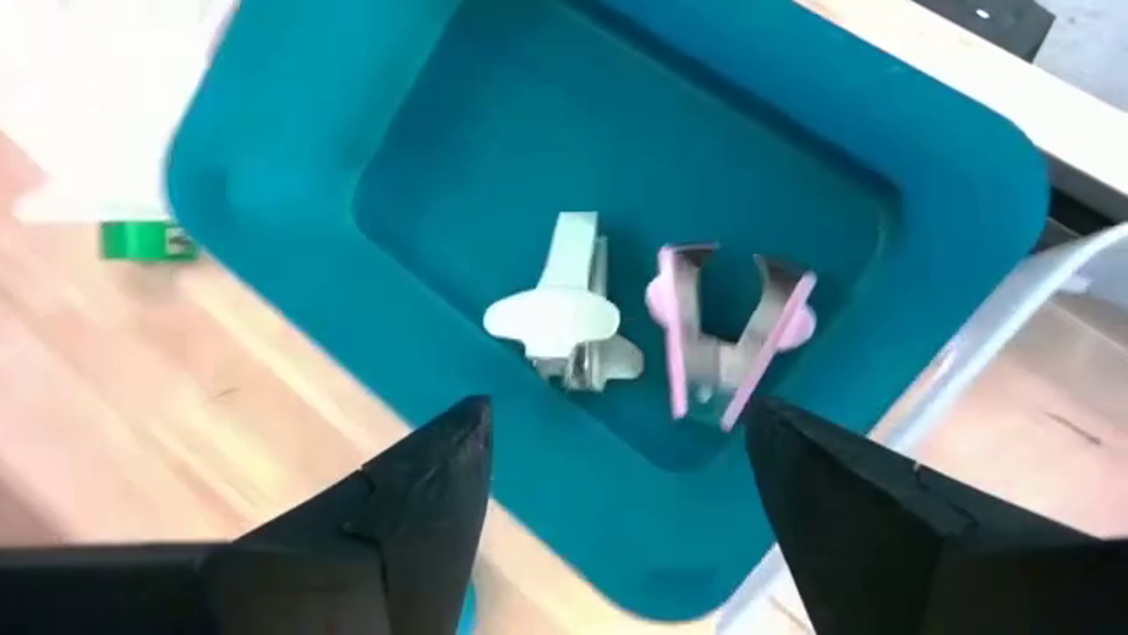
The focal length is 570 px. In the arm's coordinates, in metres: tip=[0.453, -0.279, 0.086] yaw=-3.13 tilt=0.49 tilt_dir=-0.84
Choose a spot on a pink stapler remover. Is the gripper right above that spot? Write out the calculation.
Pink stapler remover: at (700, 360)
Going straight down, the gripper lands at: (682, 382)
Offset right in the picture ≈ 0.005 m
Offset up in the picture ≈ 0.007 m
Picture right, in the arm's axes = (cos(yaw), sin(yaw)) = (cos(-3.13), sin(-3.13)) = (-1.000, -0.012)
Picture up, in the arm's axes = (-sin(yaw), cos(yaw)) = (0.012, -1.000)
Move = offset right × picture right + offset up × picture up = 0.005 × (-1.000, -0.012) + 0.007 × (0.012, -1.000) = (-0.005, -0.007) m
Goal = tip + move = (0.453, -0.279) + (-0.005, -0.007) = (0.448, -0.286) m
Distance to move = √((-0.005)² + (-0.007)²) = 0.009 m
Lined up (within 0.02 m)? 0.009 < 0.02, so yes
